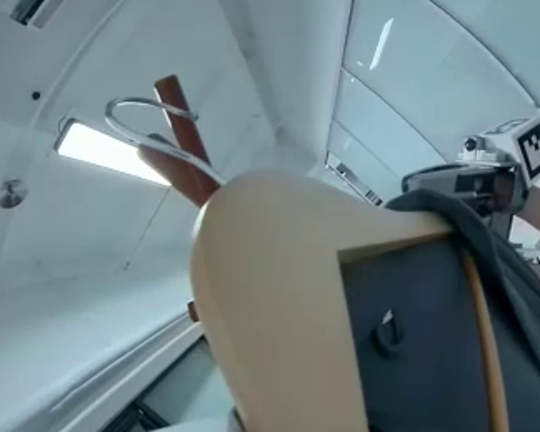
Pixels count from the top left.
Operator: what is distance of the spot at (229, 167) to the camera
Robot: about 4.08 meters
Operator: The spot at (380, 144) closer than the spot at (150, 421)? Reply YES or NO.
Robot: NO
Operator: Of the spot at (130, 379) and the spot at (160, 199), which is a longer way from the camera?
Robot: the spot at (160, 199)
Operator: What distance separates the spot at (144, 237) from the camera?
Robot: about 2.99 meters
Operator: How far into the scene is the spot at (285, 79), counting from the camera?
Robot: about 3.07 meters
